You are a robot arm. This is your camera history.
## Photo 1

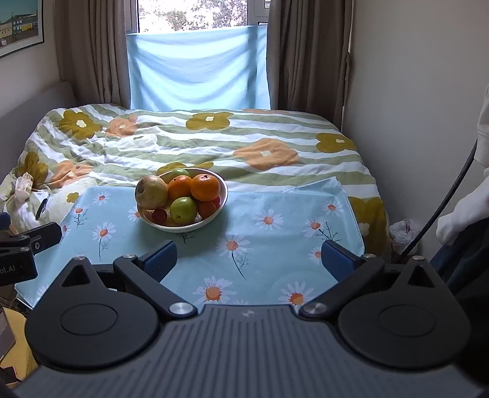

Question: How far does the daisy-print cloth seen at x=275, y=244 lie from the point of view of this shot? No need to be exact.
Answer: 16in

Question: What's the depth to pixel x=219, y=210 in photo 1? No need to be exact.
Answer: 17in

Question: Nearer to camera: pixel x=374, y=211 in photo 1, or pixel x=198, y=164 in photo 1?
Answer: Pixel x=374, y=211 in photo 1

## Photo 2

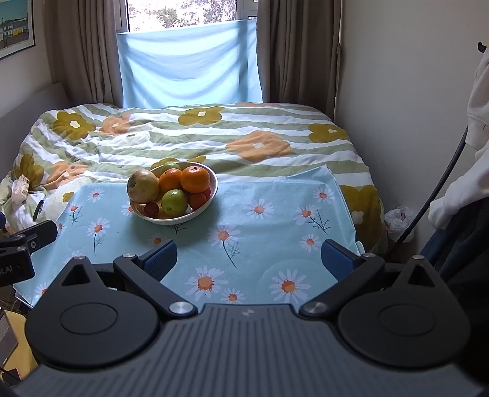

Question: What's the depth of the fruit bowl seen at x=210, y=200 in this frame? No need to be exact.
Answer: 17in

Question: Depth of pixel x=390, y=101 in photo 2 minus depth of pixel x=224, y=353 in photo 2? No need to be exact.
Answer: 31in

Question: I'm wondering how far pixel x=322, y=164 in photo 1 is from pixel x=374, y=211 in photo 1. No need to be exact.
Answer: 12in

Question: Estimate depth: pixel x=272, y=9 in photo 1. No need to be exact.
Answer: 44in

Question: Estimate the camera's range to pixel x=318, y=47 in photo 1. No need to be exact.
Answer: 49in

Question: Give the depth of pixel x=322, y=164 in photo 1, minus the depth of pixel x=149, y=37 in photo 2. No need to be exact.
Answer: -15in

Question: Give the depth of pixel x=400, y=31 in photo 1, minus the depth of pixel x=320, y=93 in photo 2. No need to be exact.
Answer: -32in

